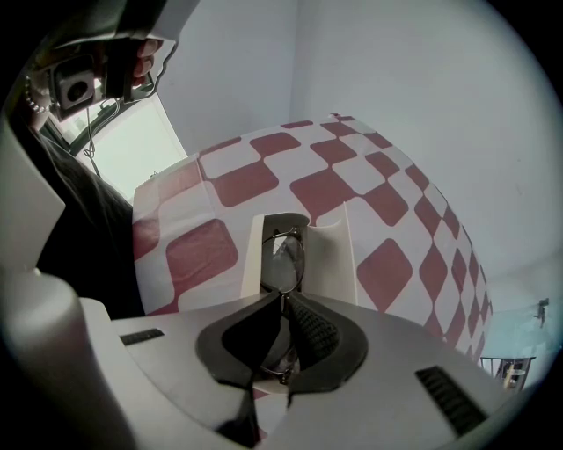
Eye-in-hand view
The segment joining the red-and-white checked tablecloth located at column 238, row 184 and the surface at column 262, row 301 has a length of 15.2 cm.
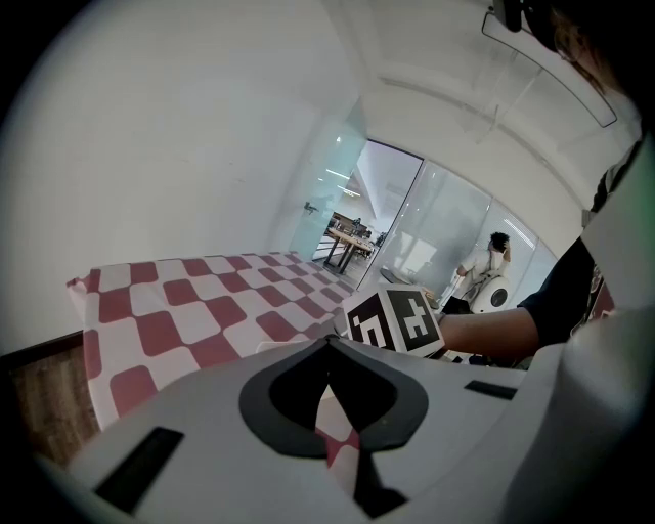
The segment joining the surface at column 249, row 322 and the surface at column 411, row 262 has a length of 226.8 cm.
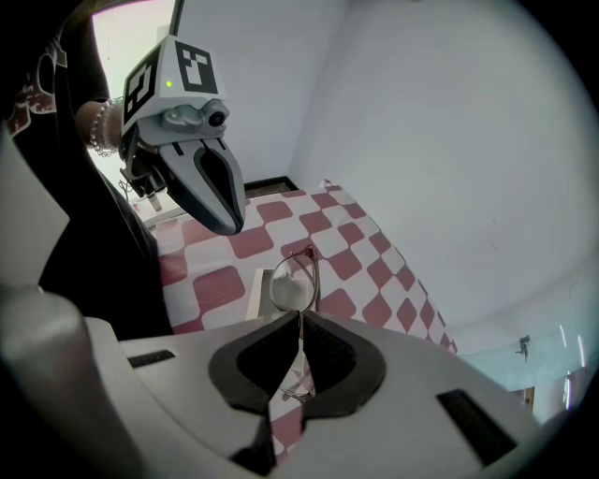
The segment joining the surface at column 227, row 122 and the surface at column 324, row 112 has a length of 74.5 cm.
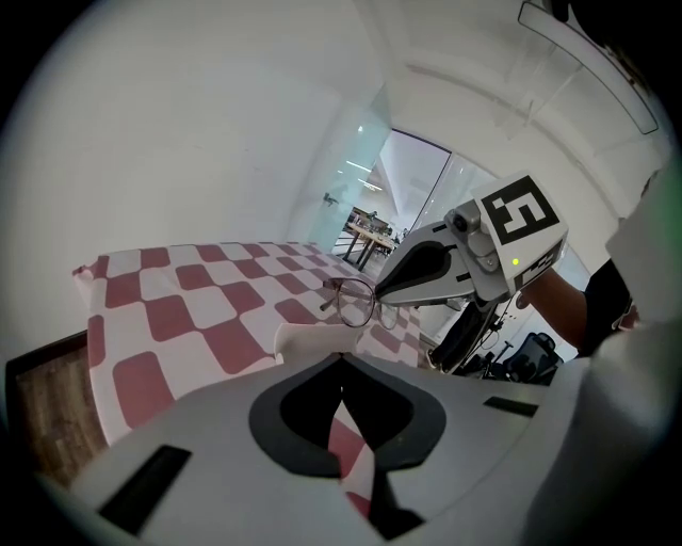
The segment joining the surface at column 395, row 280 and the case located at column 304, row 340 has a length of 16.5 cm.
